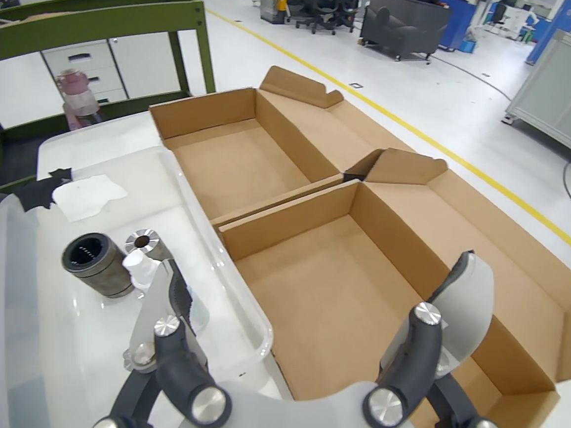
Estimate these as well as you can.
Can you tell me whether the dark cylindrical bearing at x=97, y=264 or the silver bushing at x=143, y=241 is closer to the camera? Tell me briefly.
Answer:
It looks like the dark cylindrical bearing is nearer.
wondering how long the dark cylindrical bearing at x=97, y=264 is
[m] Tell me briefly.
Answer:
0.081 meters end to end.
How far should the jaws open to grab the dark cylindrical bearing at x=97, y=264? [m] Tell me briefly.
Answer:
Just about 0.054 meters.
Give me a length estimate for the white scrap at x=89, y=196. [m] Tell me briefly.
Answer:
I make the white scrap at x=89, y=196 about 0.076 meters.
depth of the white scrap at x=89, y=196
[m] Tell me briefly.
Answer:
It's about 0.294 meters away.
